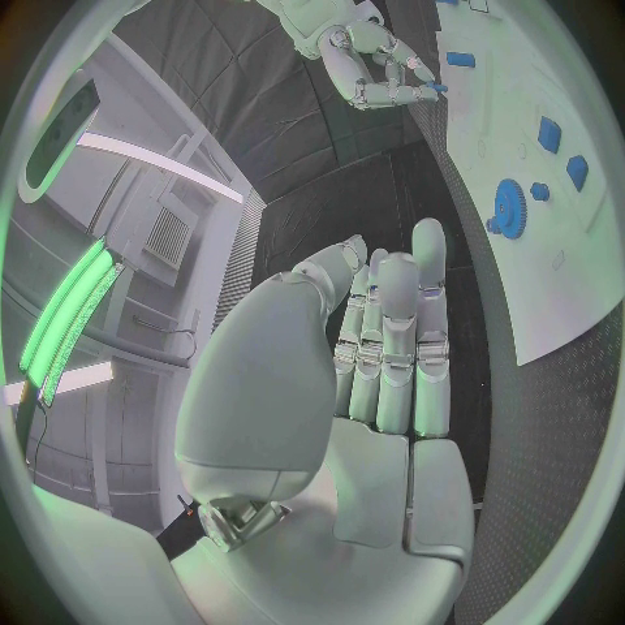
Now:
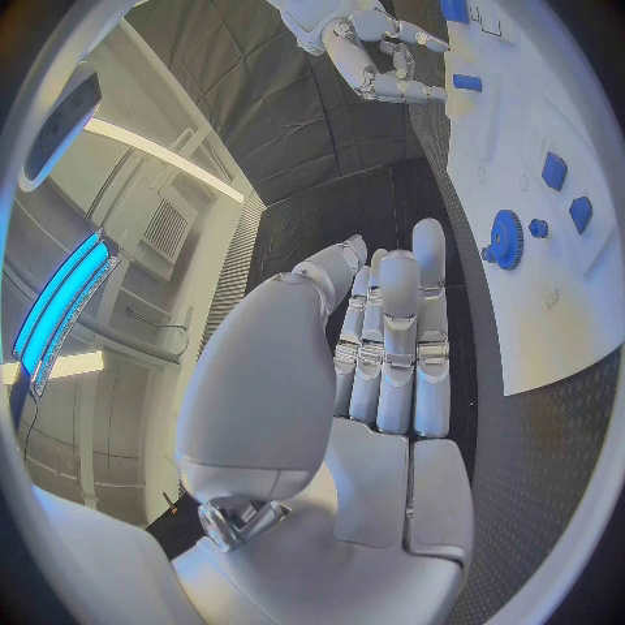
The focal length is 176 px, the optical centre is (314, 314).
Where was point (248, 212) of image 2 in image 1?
[248, 212]
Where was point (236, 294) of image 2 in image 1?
[240, 294]
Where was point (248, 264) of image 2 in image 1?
[251, 263]
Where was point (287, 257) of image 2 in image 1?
[290, 252]
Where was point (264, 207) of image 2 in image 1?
[265, 205]
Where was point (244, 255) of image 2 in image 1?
[247, 254]
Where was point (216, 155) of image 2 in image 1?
[214, 159]
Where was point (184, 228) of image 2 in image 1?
[186, 233]
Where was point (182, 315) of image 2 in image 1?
[189, 320]
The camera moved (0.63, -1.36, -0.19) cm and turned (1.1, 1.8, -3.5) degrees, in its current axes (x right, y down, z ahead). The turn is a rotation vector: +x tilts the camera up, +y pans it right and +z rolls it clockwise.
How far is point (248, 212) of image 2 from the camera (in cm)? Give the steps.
In image 1: (248, 212)
Lens distortion: too large to triangulate
Depth ≈ 142.8 cm
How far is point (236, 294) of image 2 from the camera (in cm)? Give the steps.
In image 1: (240, 294)
Lens distortion: small
Without the rotation = (240, 294) rotated by (-1.1, -1.8, 3.5) degrees = (235, 292)
Disparity in y = 292 - 294 = -2 px, too small to triangulate
Depth ≈ 113.0 cm
